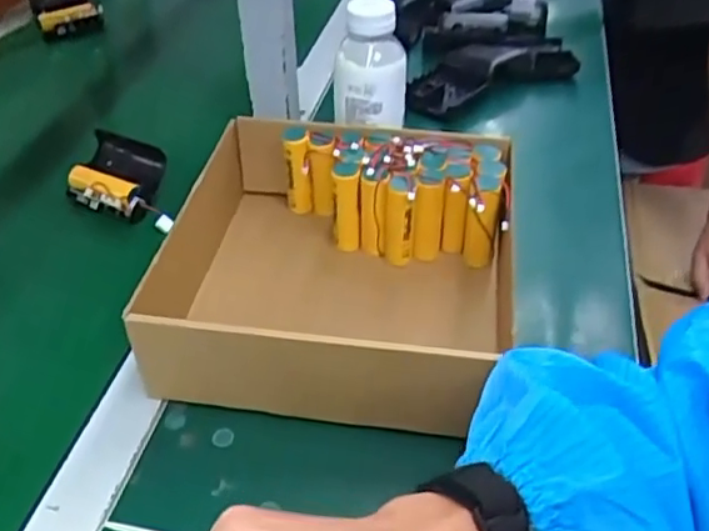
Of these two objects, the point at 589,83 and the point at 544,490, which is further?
the point at 589,83

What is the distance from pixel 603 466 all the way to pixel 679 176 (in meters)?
0.970

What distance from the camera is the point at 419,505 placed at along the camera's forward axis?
12.61 inches

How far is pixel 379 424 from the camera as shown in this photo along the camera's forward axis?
0.440 meters

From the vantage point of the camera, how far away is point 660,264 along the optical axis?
1186 mm

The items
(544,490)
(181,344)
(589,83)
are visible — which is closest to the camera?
(544,490)

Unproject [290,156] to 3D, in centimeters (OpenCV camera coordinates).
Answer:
(-5.2, -8.8, 57.8)

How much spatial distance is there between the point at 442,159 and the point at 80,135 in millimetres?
730

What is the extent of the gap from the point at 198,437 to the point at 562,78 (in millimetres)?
587

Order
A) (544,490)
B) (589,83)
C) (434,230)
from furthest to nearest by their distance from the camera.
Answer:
(589,83) → (434,230) → (544,490)

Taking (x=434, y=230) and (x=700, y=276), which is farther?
(x=700, y=276)

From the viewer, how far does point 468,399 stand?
0.414m

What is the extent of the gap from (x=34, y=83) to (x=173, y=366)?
68.1 cm

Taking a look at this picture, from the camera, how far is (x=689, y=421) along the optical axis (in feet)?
1.178

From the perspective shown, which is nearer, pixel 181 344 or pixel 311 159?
pixel 181 344

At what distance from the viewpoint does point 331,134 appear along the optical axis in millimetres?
567

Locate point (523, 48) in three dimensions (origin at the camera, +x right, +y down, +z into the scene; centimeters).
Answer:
(19.4, -25.1, 83.8)

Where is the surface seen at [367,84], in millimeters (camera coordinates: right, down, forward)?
(10, -149, 593)

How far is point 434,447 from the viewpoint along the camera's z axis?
433 millimetres

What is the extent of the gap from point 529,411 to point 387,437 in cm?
12.4

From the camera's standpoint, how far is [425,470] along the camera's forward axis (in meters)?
0.422

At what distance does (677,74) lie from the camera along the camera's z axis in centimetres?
91.1

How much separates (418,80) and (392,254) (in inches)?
10.79
